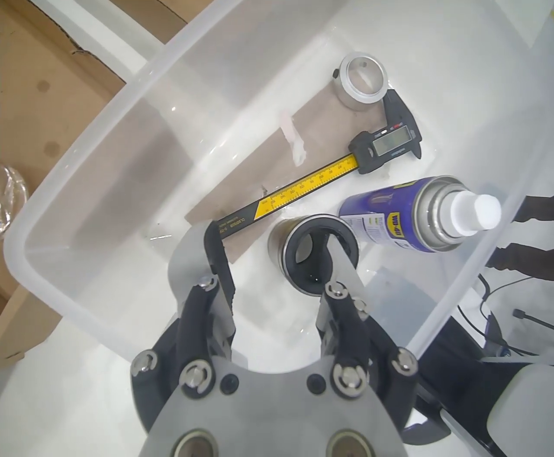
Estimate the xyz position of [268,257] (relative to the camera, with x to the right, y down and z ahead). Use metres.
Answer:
(-0.004, 0.019, 0.193)

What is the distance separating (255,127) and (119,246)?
0.516ft

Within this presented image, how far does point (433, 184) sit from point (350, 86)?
0.127 m

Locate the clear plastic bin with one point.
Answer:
(108, 143)

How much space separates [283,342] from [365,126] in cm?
22.5

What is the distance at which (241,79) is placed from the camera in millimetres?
157

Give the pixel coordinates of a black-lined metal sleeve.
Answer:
[287,259]

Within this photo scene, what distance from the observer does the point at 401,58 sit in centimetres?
20.2

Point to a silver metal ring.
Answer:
[362,85]

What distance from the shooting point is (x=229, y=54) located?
11.1 cm

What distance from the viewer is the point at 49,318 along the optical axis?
151 millimetres

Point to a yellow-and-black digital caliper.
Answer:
(321, 172)

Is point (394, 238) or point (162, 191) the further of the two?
point (162, 191)

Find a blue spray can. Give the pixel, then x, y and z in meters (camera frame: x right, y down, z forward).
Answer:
(390, 215), at (0.072, -0.013, 0.126)

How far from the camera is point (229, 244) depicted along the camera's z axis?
18.7cm

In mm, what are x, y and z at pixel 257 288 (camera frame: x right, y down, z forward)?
(-14, 47, 193)

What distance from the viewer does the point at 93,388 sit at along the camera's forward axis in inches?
6.98

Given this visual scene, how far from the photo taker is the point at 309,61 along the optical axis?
18.8cm

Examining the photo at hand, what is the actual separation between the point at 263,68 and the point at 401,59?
0.153 meters

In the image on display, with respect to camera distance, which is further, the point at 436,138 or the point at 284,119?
the point at 436,138

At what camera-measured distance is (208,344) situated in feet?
0.233

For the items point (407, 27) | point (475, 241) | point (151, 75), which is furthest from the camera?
point (407, 27)

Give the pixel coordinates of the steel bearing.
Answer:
(291, 243)
